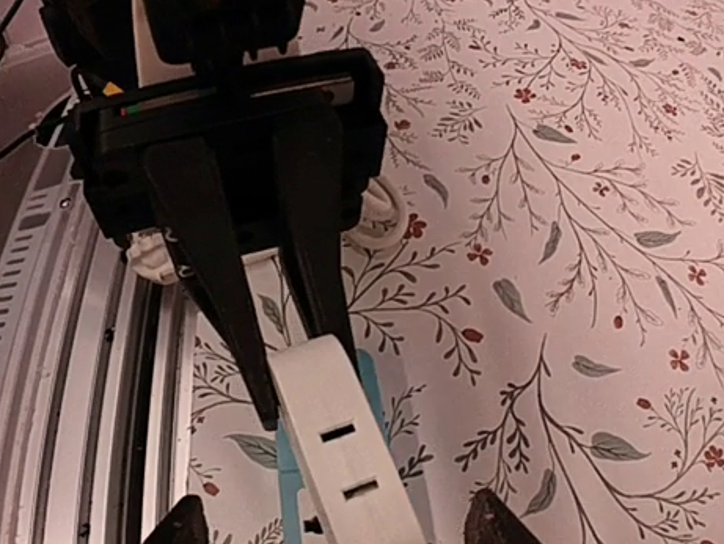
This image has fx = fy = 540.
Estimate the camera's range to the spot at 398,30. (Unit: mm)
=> Somewhere near 469 millimetres.
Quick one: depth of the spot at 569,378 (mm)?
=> Looks like 262 millimetres.
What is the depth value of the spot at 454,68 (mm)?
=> Around 424 millimetres.
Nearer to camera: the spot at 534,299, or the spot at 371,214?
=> The spot at 534,299, I think.
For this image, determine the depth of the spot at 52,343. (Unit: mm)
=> 298 millimetres.
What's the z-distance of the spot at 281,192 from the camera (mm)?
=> 139 millimetres from the camera.
